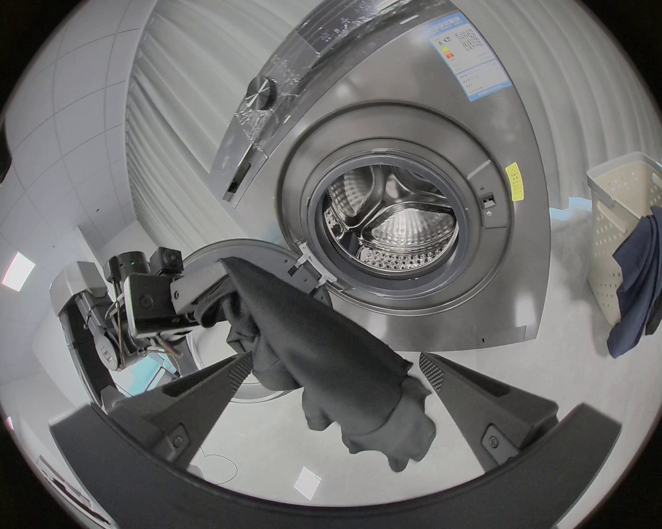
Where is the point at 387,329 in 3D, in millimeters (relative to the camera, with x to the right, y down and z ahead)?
(175, 204, 531)

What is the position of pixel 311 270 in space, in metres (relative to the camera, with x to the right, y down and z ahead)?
(-0.051, 0.015, 0.457)

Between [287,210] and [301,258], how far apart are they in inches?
4.85

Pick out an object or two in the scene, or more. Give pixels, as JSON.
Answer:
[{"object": "black garment", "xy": [323, 358]}]

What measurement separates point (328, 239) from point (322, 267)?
0.073 meters

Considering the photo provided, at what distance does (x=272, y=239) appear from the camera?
46.8 centimetres

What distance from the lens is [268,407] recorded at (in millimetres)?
753

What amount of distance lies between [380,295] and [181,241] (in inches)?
109.80

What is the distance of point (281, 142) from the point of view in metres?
0.268

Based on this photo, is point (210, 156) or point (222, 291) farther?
point (210, 156)

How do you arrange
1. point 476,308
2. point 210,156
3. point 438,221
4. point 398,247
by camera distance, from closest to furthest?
point 476,308, point 438,221, point 398,247, point 210,156

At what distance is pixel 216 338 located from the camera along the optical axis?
359mm

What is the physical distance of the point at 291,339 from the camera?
11.8 centimetres

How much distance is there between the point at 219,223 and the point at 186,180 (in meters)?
0.489

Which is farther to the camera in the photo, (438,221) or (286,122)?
(438,221)

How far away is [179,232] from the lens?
75.45 inches

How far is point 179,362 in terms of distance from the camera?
324 millimetres

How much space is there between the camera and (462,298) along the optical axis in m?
0.337
